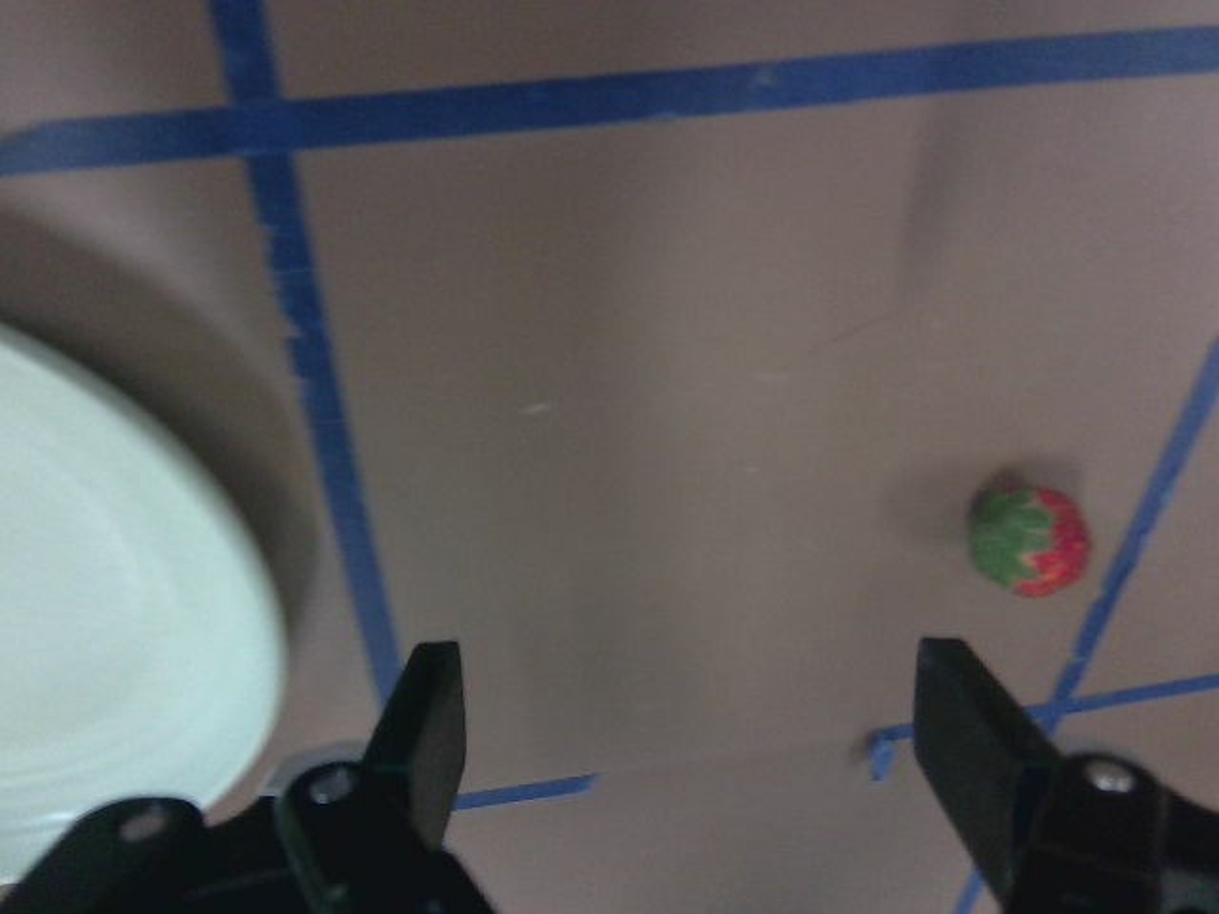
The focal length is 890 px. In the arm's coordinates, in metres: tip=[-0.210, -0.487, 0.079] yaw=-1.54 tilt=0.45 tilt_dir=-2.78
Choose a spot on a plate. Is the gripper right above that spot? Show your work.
Plate: at (141, 633)
Where the gripper would land: (622, 418)
Offset right in the image ≈ -0.131 m
Offset up in the image ≈ -0.047 m
Image right, in the arm's axes = (cos(yaw), sin(yaw)) = (cos(-1.54), sin(-1.54)) = (0.031, -1.000)
Image up, in the arm's axes = (-sin(yaw), cos(yaw)) = (1.000, 0.031)
Move = offset right × image right + offset up × image up = -0.131 × (0.031, -1.000) + (-0.047) × (1.000, 0.031) = (-0.051, 0.130) m
Goal = tip + move = (-0.210, -0.487) + (-0.051, 0.130) = (-0.261, -0.357) m
Distance to move = √((-0.051)² + 0.130²) = 0.140 m
Lined up (within 0.02 m)? 0.140 ≥ 0.02, so no
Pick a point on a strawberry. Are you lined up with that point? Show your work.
Strawberry: at (1031, 543)
Where the gripper would land: (622, 418)
Offset right in the image ≈ 0.109 m
Offset up in the image ≈ -0.040 m
Image right, in the arm's axes = (cos(yaw), sin(yaw)) = (cos(-1.54), sin(-1.54)) = (0.031, -1.000)
Image up, in the arm's axes = (-sin(yaw), cos(yaw)) = (1.000, 0.031)
Move = offset right × image right + offset up × image up = 0.109 × (0.031, -1.000) + (-0.040) × (1.000, 0.031) = (-0.037, -0.110) m
Goal = tip + move = (-0.210, -0.487) + (-0.037, -0.110) = (-0.247, -0.597) m
Distance to move = √((-0.037)² + (-0.110)²) = 0.116 m
Lined up (within 0.02 m)? 0.116 ≥ 0.02, so no
